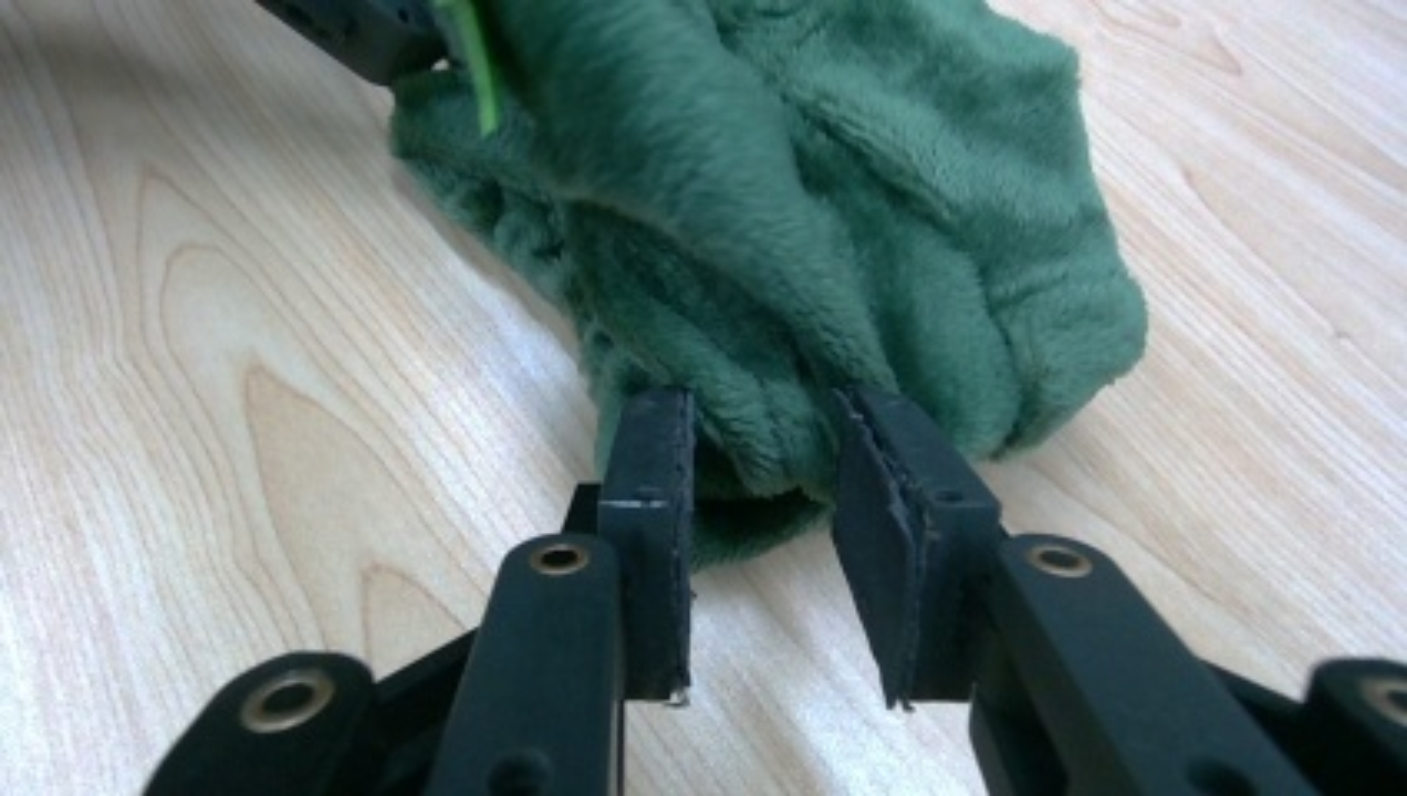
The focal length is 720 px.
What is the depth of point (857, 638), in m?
0.138
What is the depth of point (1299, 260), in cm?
18.8
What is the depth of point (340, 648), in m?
0.134
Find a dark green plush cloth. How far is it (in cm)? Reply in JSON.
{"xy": [890, 240], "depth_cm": 12.4}
